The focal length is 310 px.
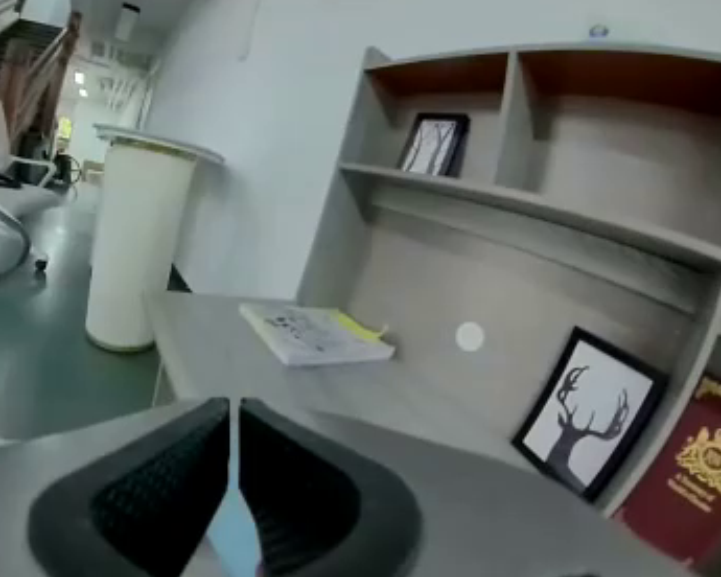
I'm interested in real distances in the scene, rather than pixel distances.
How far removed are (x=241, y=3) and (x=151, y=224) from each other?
5.183 feet

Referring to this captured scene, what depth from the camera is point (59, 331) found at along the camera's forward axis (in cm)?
77.4

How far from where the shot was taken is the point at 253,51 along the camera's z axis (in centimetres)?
117.6

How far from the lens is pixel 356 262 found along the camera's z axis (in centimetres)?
74.3

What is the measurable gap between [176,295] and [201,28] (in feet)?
8.671

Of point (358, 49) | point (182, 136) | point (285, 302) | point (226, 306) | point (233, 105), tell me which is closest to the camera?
point (226, 306)

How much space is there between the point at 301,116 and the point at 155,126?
2.771m

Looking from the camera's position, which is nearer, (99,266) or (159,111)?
(99,266)

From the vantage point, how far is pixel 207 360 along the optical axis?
1.281 ft

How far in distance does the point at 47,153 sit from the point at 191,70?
83.94 inches

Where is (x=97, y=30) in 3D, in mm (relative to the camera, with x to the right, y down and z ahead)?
(-3370, -3704, 2470)

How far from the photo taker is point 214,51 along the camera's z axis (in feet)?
5.032

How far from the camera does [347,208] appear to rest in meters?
0.680

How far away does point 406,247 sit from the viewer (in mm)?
674

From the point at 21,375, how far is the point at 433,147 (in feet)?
3.929

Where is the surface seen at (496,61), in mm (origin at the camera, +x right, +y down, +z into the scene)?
(238, -336, 442)

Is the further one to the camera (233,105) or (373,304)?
(233,105)

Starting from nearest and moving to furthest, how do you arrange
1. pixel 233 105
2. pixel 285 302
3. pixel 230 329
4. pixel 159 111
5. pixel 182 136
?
pixel 230 329
pixel 285 302
pixel 233 105
pixel 182 136
pixel 159 111

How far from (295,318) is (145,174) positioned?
63.9cm

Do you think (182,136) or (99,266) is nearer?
(99,266)

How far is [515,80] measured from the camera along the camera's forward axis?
16.13 inches

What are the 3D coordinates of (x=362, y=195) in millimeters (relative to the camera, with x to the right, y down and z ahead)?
(11, -203, 696)

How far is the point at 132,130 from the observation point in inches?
24.91
